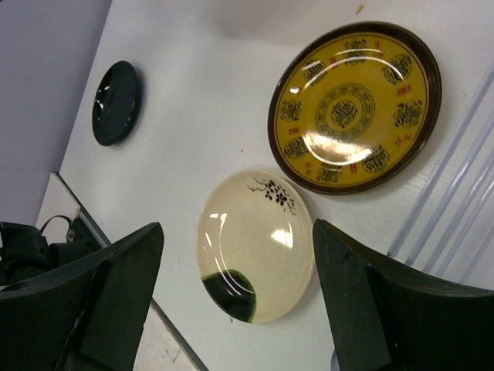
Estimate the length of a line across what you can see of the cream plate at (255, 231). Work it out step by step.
Physical size: about 15.1 cm
Edge pixels: (251, 170), (258, 322)
Size in the image = sqrt((258 - 251)^2 + (322 - 170)^2) = 152 px
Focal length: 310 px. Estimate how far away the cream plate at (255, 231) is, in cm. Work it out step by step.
Distance from the camera = focal length * physical size / size in the image = 310 * 15.1 / 152 = 30.8 cm
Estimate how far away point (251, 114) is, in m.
0.345
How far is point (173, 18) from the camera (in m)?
0.467
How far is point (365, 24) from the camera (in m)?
0.258
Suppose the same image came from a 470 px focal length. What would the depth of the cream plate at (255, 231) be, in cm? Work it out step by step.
Distance from the camera = focal length * physical size / size in the image = 470 * 15.1 / 152 = 46.7 cm
